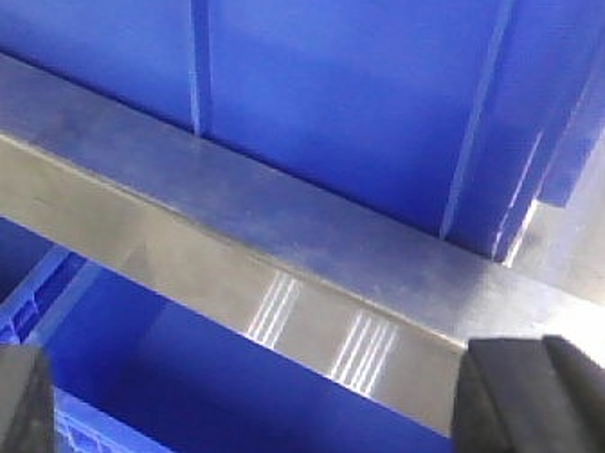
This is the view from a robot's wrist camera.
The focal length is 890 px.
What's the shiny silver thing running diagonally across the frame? A metal beam or ledge
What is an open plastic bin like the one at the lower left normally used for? It's normally used for holding and carrying parts or goods.
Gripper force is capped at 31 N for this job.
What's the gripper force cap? 31 N
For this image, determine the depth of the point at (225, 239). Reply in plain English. The camera is 0.30 meters from the point at (225, 239).
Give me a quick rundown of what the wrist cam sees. A shiny metal beam or ledge runs diagonally across the view, with blue plastic surfaces above and below it. Dark gripper fingers show at the bottom corners, and the right side is brightly lit.
